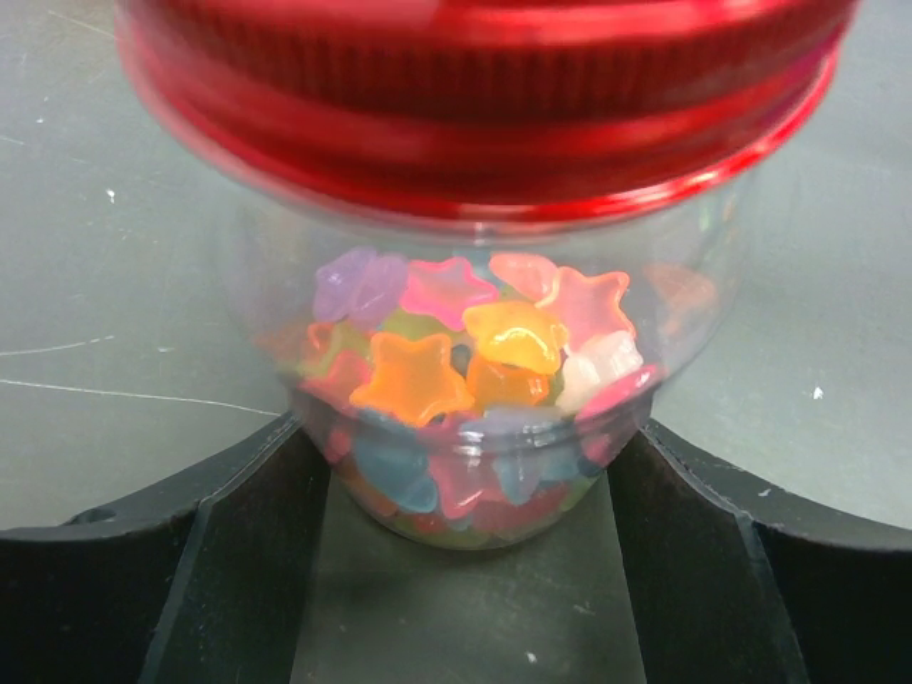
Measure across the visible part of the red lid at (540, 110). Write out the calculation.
True size ~ 27.0 cm
Opposite edges: (154, 110), (811, 110)
Size in the image = 811 - 154 = 657 px
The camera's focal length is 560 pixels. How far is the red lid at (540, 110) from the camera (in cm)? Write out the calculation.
Depth = focal length * true size / size in the image = 560 * 27.0 / 657 = 23.0 cm
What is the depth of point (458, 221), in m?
0.193
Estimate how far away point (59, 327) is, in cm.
16.7
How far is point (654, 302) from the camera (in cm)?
17.9
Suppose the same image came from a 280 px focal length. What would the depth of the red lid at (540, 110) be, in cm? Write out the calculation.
Depth = focal length * true size / size in the image = 280 * 27.0 / 657 = 11.5 cm
